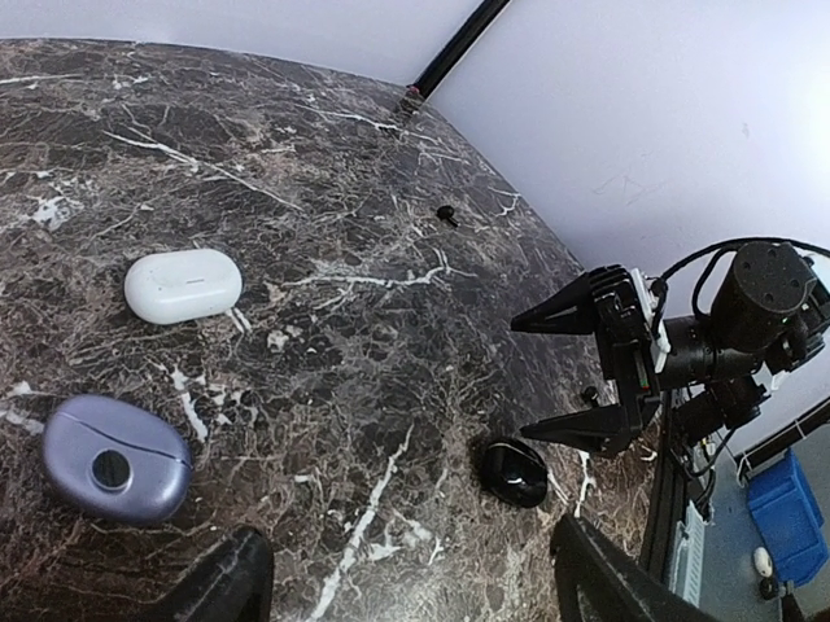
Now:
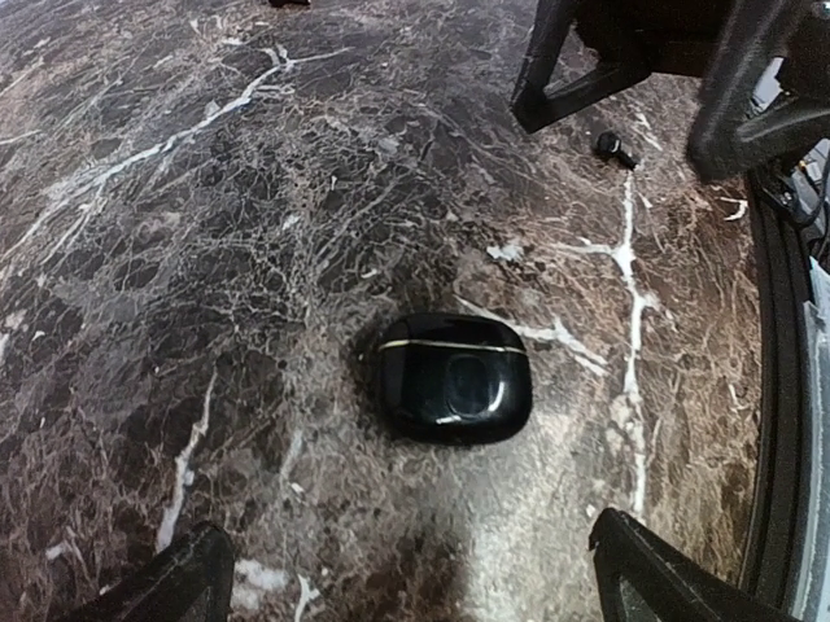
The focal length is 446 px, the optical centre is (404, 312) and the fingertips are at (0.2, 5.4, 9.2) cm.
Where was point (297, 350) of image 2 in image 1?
[449, 432]
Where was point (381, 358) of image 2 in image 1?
[487, 451]
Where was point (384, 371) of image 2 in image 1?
[492, 455]
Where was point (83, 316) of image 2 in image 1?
[343, 357]
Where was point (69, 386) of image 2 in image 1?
[331, 391]
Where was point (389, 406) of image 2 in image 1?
[494, 471]
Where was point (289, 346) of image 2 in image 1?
[446, 428]
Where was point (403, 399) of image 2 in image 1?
[502, 468]
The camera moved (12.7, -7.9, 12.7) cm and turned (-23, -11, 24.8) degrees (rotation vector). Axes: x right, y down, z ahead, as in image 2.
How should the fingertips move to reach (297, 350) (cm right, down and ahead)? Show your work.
Match in image 1: (449, 432)
Lens distortion: small
Corrected for the turn = (449, 432) rotated by (23, 11, -24.8) degrees = (544, 206)
Disparity in x = 544 - 297 = 247 px
Pixels from centre = 544 - 404 = 140 px
Depth = (focal length * move right - pixels from centre * move ahead) / disparity = (446 * 12.7 - 140 * 12.7) / 247 = (5664.2 - 1778) / 247 = 3886.2 / 247 = 15.7 cm
Right of the camera = (x - centre x) * depth / focal length = (297 - 404) * 15.7 / 446 = -3.8 cm
Down from the camera = (y - centre y) * depth / focal length = (350 - 312) * 15.7 / 446 = 1.3 cm
Offset = (right, down, depth) - fingertips = (-3.8, 1.3, 15.7) - (0.2, 5.4, 9.2) = (-4.0, -4.1, 6.5) cm
Would the fingertips close on that exact spot? no
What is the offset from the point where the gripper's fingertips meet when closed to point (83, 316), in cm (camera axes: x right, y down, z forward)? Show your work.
Match in image 1: (343, 357)
Lens distortion: too large to triangulate
Depth ~ 14.0 cm
Right of the camera ~ -12.3 cm
Down from the camera ~ 0.1 cm
Offset = (right, down, depth) - fingertips = (-12.3, 0.1, 14.0) - (0.2, 5.4, 9.2) = (-12.5, -5.3, 4.8) cm
Would the fingertips close on that exact spot? no
